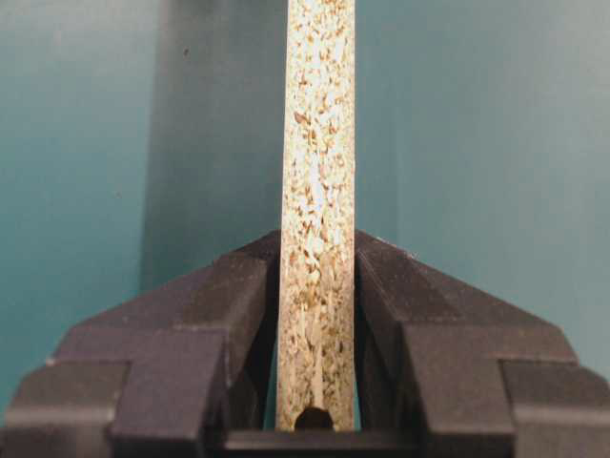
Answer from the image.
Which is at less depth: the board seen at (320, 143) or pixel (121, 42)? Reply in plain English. Between the board seen at (320, 143) and pixel (121, 42), the one more in the foreground is the board seen at (320, 143).
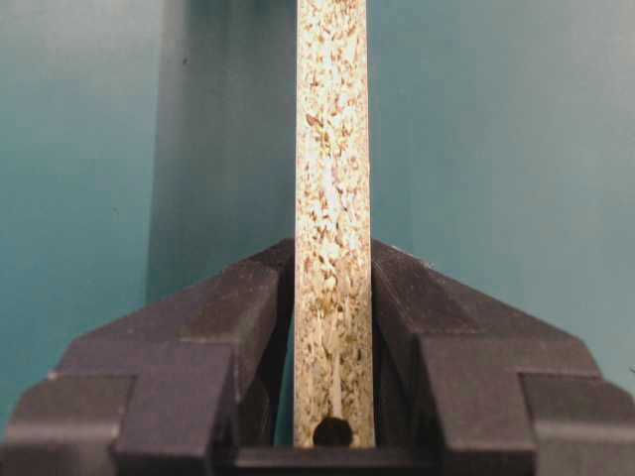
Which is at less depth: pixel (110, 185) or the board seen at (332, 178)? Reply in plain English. Between pixel (110, 185) and the board seen at (332, 178), the one more in the foreground is the board seen at (332, 178).
